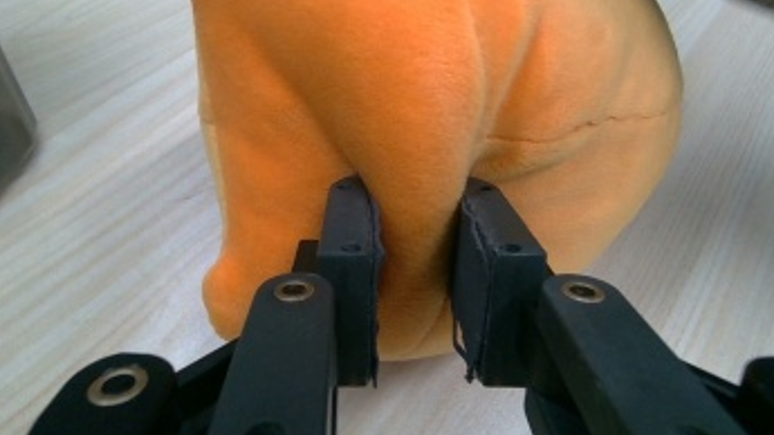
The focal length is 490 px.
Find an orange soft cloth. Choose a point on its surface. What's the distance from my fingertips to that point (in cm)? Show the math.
Where the fingertips would meet: pixel (411, 225), depth: about 11.4 cm
Orange soft cloth: pixel (427, 54), depth: about 8.0 cm
Ahead = object depth - fingertip depth = 8.0 - 11.4 = -3.4 cm
Right of the fingertips: about 0.0 cm
Down from the fingertips: about -3.0 cm
Straight-line distance = sqrt(ahead^2 + right^2 + down^2) = sqrt((-3.4)^2 + 0.0^2 + (-3.0)^2) = 4.5 cm
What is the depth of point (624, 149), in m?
0.123
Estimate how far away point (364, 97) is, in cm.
8.5
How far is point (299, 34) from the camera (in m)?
0.084
